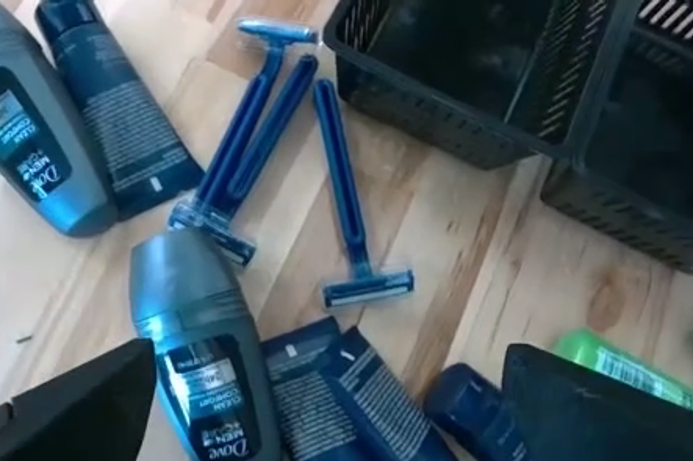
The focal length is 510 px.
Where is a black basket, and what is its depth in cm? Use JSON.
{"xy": [466, 71], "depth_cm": 26.5}
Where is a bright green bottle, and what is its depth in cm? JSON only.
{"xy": [582, 349], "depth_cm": 21.9}
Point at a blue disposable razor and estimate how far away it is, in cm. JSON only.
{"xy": [373, 286], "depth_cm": 22.4}
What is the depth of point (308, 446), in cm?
20.2
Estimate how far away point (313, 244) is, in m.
0.241
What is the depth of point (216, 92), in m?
0.252
